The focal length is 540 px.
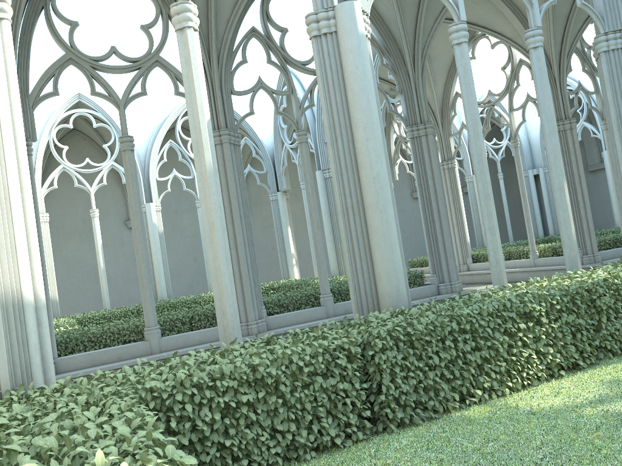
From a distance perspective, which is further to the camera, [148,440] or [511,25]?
[511,25]

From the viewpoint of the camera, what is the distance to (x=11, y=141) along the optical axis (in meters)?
4.22

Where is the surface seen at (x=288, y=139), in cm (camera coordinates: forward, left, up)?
(1814, 75, 314)

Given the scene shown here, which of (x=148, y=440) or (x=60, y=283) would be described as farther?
(x=60, y=283)

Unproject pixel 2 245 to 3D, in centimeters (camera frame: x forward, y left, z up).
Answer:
(399, 228, -9)

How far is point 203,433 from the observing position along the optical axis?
369 cm

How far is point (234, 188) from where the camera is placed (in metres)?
9.61

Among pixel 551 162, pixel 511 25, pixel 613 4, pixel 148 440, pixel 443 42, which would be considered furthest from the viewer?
pixel 443 42

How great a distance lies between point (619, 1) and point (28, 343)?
27.5ft

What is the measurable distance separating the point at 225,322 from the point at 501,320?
2.58 m

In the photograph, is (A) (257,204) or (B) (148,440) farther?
(A) (257,204)

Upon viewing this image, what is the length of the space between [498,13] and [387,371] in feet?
41.2

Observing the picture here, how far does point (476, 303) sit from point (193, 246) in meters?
18.3

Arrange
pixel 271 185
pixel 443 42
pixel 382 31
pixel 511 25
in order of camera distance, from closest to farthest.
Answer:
1. pixel 382 31
2. pixel 511 25
3. pixel 443 42
4. pixel 271 185

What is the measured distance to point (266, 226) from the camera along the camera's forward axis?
23667 mm

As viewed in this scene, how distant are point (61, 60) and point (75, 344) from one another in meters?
4.70

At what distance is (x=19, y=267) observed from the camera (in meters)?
4.12

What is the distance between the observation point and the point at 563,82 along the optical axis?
45.3ft

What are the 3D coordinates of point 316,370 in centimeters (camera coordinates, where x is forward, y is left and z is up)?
(408, -4, -104)

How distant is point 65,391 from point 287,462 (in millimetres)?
1620

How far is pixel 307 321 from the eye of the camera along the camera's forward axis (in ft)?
33.4

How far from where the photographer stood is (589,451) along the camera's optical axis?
3365 mm

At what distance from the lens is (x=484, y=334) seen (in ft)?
15.6
